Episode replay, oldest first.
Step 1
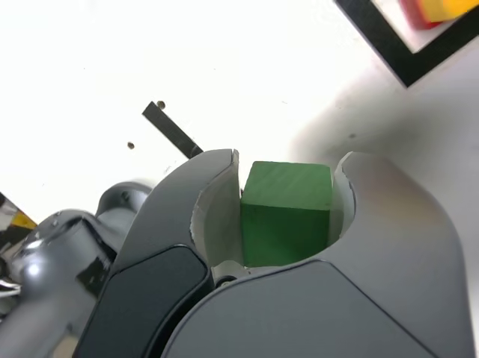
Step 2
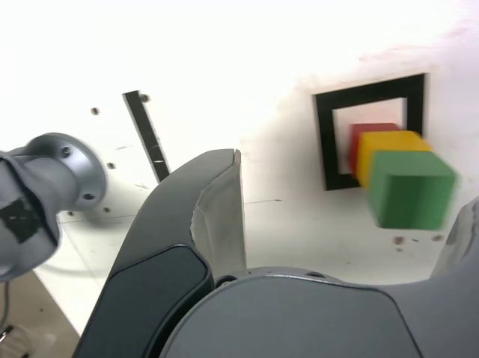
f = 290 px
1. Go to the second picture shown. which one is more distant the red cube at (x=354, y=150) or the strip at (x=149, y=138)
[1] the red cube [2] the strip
[2] the strip
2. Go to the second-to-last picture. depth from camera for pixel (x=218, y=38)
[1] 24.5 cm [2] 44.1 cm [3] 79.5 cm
[1] 24.5 cm
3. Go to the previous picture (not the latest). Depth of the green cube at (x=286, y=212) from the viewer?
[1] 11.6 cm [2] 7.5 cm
[1] 11.6 cm
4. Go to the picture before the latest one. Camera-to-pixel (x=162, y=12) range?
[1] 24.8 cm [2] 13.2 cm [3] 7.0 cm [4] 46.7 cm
[1] 24.8 cm
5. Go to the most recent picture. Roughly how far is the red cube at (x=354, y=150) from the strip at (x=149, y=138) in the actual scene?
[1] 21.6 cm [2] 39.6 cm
[1] 21.6 cm
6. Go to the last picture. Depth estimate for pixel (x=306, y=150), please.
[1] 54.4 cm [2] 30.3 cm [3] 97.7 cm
[2] 30.3 cm
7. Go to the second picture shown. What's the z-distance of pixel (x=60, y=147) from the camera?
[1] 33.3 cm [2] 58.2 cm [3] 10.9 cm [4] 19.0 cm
[1] 33.3 cm
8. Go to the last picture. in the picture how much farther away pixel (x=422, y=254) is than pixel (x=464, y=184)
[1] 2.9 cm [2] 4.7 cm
[2] 4.7 cm
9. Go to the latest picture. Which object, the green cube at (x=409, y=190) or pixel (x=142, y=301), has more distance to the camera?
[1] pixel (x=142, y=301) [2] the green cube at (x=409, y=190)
[2] the green cube at (x=409, y=190)
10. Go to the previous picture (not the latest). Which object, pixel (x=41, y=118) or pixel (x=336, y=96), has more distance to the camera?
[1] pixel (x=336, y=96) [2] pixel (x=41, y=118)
[2] pixel (x=41, y=118)
